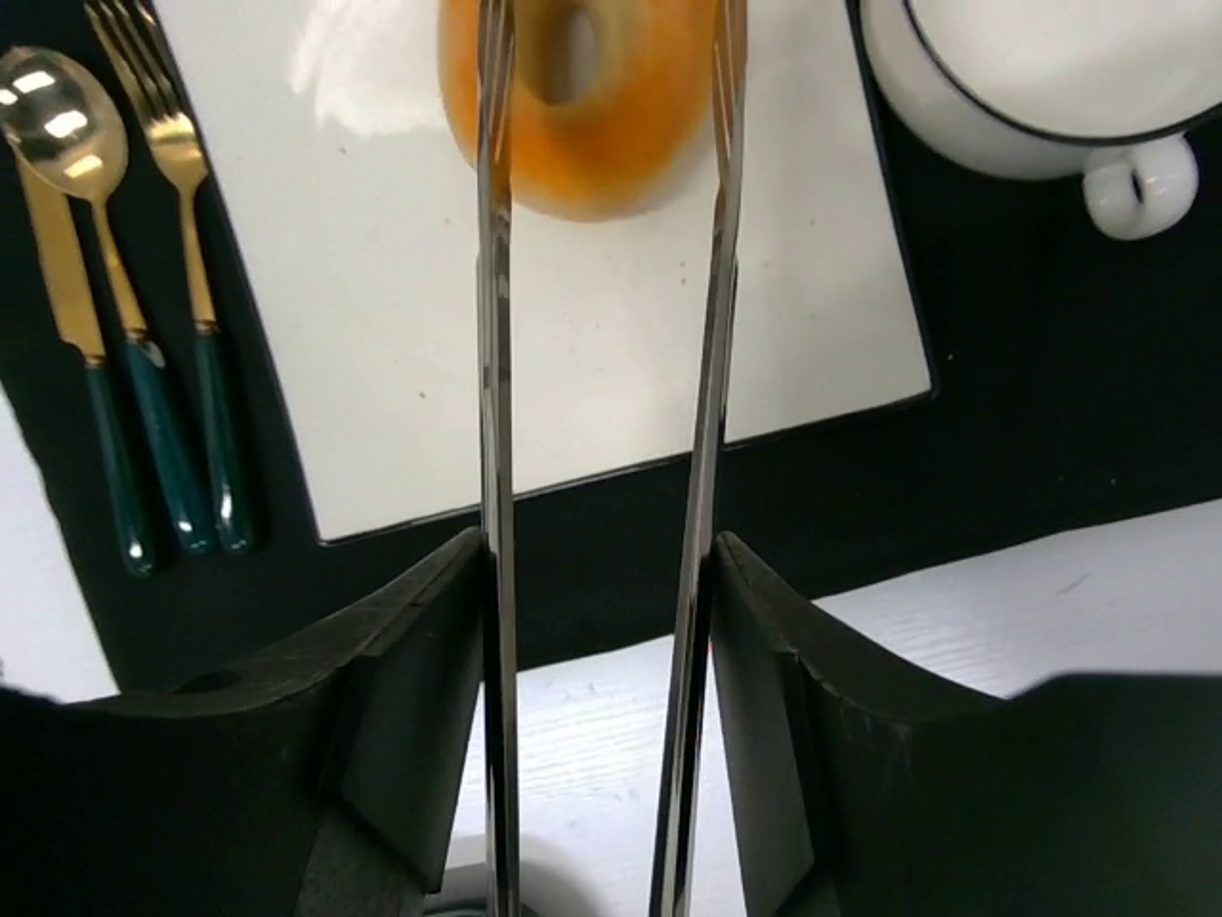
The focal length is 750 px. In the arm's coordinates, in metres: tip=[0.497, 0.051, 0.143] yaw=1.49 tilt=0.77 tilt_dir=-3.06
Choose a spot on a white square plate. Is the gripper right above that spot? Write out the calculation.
White square plate: pixel (573, 363)
Spot straight below the gripper: (660, 474)
Gap right in the picture ≈ -0.029 m
Gap up in the picture ≈ 0.037 m
Picture right, in the arm's axes = (cos(yaw), sin(yaw)) = (cos(1.49), sin(1.49)) = (0.081, 0.997)
Picture up, in the arm's axes = (-sin(yaw), cos(yaw)) = (-0.997, 0.081)
Move = gap right · picture right + gap up · picture up = -0.029 · (0.081, 0.997) + 0.037 · (-0.997, 0.081) = (-0.039, -0.026) m
Target = tip + move = (0.497, 0.051) + (-0.039, -0.026) = (0.458, 0.025) m
Length of the move = √((-0.039)² + (-0.026)²) = 0.047 m
Lined up (within 0.02 m)? 0.047 ≥ 0.02, so no
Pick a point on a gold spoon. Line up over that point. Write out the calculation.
Gold spoon: pixel (117, 268)
Spot straight below the gripper: (660, 474)
Gap right in the picture ≈ -0.201 m
Gap up in the picture ≈ 0.071 m
Picture right, in the arm's axes = (cos(yaw), sin(yaw)) = (cos(1.49), sin(1.49)) = (0.081, 0.997)
Picture up, in the arm's axes = (-sin(yaw), cos(yaw)) = (-0.997, 0.081)
Move = gap right · picture right + gap up · picture up = -0.201 · (0.081, 0.997) + 0.071 · (-0.997, 0.081) = (-0.087, -0.195) m
Target = tip + move = (0.497, 0.051) + (-0.087, -0.195) = (0.410, -0.144) m
Length of the move = √((-0.087)² + (-0.195)²) = 0.214 m
Lined up before moving (within 0.02 m)? 0.214 ≥ 0.02, so no
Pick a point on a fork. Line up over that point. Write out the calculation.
Fork: pixel (197, 270)
Spot straight below the gripper: (660, 474)
Gap right in the picture ≈ -0.168 m
Gap up in the picture ≈ 0.070 m
Picture right, in the arm's axes = (cos(yaw), sin(yaw)) = (cos(1.49), sin(1.49)) = (0.081, 0.997)
Picture up, in the arm's axes = (-sin(yaw), cos(yaw)) = (-0.997, 0.081)
Move = gap right · picture right + gap up · picture up = -0.168 · (0.081, 0.997) + 0.070 · (-0.997, 0.081) = (-0.083, -0.162) m
Target = tip + move = (0.497, 0.051) + (-0.083, -0.162) = (0.414, -0.111) m
Length of the move = √((-0.083)² + (-0.162)²) = 0.182 m
Lined up before moving (within 0.02 m)? 0.182 ≥ 0.02, so no
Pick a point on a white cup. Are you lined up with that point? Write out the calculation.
White cup: pixel (1032, 77)
Spot straight below the gripper: (660, 474)
Gap right in the picture ≈ 0.102 m
Gap up in the picture ≈ 0.114 m
Picture right, in the arm's axes = (cos(yaw), sin(yaw)) = (cos(1.49), sin(1.49)) = (0.081, 0.997)
Picture up, in the arm's axes = (-sin(yaw), cos(yaw)) = (-0.997, 0.081)
Move = gap right · picture right + gap up · picture up = 0.102 · (0.081, 0.997) + 0.114 · (-0.997, 0.081) = (-0.105, 0.111) m
Target = tip + move = (0.497, 0.051) + (-0.105, 0.111) = (0.392, 0.162) m
Length of the move = √((-0.105)² + 0.111²) = 0.153 m
Lined up (within 0.02 m)? 0.153 ≥ 0.02, so no
